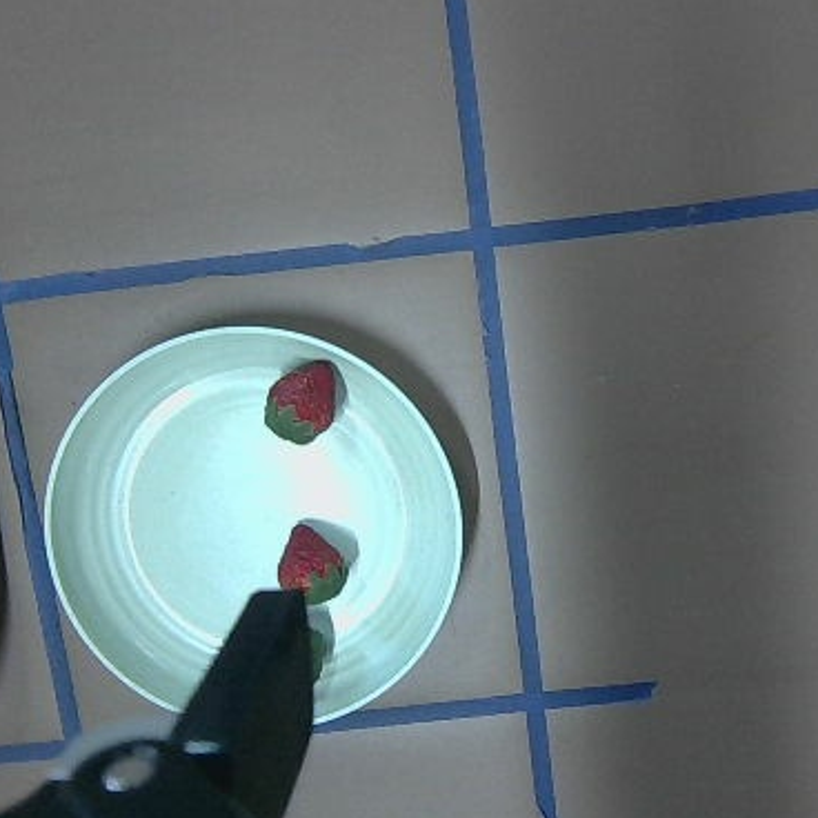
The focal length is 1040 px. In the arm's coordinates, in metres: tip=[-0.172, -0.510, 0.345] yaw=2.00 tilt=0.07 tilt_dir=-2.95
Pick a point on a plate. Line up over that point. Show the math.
Plate: at (150, 501)
Spot straight below the gripper: (573, 347)
Error right in the image ≈ -0.207 m
Error up in the image ≈ -0.072 m
Image right, in the arm's axes = (cos(yaw), sin(yaw)) = (cos(2.00), sin(2.00)) = (-0.416, 0.909)
Image up, in the arm's axes = (-sin(yaw), cos(yaw)) = (-0.909, -0.416)
Move = error right · image right + error up · image up = -0.207 · (-0.416, 0.909) + (-0.072) · (-0.909, -0.416) = (0.152, -0.158) m
Goal = tip + move = (-0.172, -0.510) + (0.152, -0.158) = (-0.020, -0.668) m
Length of the move = √(0.152² + (-0.158)²) = 0.219 m
Lined up to begin with (within 0.02 m)? 0.219 ≥ 0.02, so no
